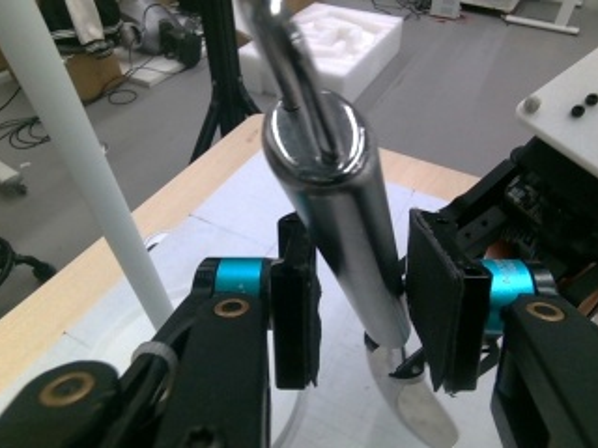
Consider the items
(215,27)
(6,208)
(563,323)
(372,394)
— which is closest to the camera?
(563,323)

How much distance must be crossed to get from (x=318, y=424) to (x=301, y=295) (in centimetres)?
33.3

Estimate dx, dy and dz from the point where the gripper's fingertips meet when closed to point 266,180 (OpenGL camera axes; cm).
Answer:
(-6.5, 7.4, -50.3)

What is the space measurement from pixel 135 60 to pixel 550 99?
251.6cm

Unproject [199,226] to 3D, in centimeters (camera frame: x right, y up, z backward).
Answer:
(-13.2, -0.4, -54.8)

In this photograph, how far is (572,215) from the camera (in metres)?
0.173

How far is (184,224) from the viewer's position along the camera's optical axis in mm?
550

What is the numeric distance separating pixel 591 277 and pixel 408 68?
8.194 feet

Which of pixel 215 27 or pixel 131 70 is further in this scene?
pixel 131 70

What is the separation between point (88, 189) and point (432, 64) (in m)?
2.594

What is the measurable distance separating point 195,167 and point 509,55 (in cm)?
265.8

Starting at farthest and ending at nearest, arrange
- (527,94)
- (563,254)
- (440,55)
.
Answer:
(440,55) > (527,94) > (563,254)

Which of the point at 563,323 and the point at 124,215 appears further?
the point at 124,215

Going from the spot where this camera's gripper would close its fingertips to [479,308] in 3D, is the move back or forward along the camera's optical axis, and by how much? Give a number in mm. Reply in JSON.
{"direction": "back", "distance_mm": 39}

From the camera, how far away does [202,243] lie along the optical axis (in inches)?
20.70

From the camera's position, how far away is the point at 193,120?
6.354 ft

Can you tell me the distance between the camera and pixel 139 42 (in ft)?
7.409

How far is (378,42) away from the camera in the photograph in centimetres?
217.6

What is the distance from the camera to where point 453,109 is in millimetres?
2057

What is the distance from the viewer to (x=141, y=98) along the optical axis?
2086 mm

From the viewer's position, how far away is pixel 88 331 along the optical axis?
438 mm

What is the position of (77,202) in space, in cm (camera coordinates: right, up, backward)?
(-80.8, 7.9, -153.0)

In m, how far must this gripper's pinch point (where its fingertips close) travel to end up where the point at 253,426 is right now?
0.073

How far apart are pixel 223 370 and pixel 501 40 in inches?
131.92

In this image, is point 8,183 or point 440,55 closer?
point 8,183

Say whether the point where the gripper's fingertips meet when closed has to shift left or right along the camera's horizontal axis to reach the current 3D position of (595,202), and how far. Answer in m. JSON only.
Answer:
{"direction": "right", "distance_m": 0.103}

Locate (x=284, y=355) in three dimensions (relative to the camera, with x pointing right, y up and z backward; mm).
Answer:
(-3, -27, -83)
